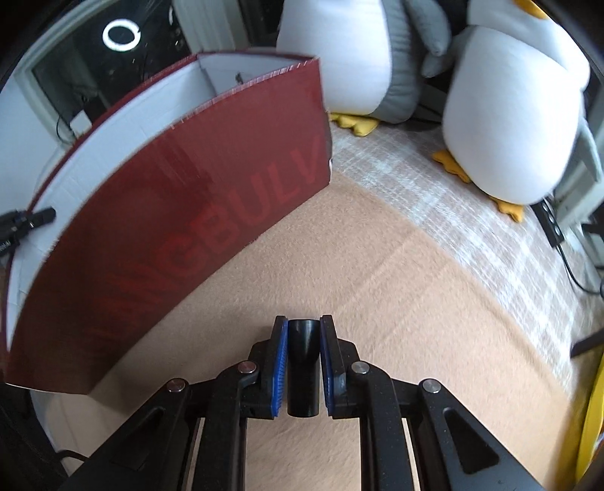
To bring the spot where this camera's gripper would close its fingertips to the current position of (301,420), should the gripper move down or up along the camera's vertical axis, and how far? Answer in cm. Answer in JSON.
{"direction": "down", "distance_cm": 5.7}

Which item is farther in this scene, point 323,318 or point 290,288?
point 290,288

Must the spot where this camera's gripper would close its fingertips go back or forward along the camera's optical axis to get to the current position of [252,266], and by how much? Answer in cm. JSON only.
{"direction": "forward", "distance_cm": 2.8}

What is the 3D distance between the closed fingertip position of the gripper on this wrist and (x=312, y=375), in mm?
32

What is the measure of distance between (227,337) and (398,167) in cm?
19.2

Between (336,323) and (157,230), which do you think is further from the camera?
(336,323)

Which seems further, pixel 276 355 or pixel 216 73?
pixel 216 73

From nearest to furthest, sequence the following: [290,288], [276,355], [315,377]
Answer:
1. [276,355]
2. [315,377]
3. [290,288]

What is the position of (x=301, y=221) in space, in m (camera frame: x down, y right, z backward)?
(-0.029, -0.001, -0.167)

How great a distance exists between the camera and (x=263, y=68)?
115 millimetres

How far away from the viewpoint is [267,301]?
0.146m

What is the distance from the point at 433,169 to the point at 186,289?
0.751ft

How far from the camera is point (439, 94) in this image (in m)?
0.196

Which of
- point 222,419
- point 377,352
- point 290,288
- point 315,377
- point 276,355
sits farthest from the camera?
point 290,288

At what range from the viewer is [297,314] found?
14.1cm

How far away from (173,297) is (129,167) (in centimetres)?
10.0

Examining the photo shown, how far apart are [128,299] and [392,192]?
203 mm

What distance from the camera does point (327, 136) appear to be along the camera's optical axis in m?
0.133

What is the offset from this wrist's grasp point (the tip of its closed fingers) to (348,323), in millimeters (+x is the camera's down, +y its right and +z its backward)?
(1, 26, -6)

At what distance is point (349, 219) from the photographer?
0.163 metres

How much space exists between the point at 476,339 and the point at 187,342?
0.646 ft

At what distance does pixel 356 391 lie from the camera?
0.220ft

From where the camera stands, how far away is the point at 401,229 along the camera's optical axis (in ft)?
0.507

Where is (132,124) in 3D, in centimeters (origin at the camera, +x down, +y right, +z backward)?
(-14.9, -18.5, -16.7)

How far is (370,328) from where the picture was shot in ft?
0.433

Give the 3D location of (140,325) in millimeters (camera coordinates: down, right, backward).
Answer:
(47, -119, -136)

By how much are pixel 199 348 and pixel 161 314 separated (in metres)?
0.041
